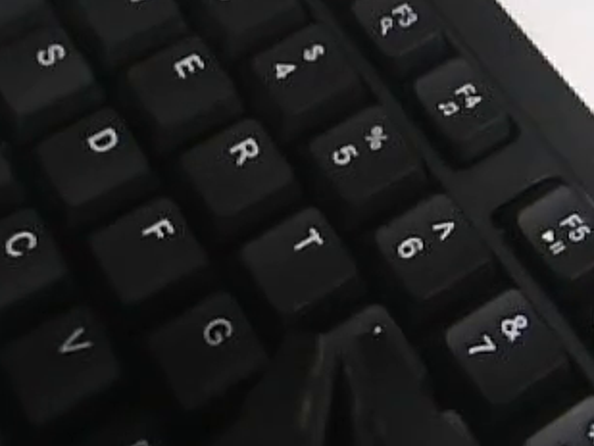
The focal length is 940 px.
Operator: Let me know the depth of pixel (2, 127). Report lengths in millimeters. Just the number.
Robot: 160
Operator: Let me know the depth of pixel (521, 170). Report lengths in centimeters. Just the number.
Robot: 15.7
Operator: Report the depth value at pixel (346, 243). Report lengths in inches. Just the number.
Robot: 6.0
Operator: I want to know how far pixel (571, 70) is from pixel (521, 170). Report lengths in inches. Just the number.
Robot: 1.6
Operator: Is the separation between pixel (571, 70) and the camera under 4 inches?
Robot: no
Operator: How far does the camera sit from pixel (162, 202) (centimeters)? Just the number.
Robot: 15.2
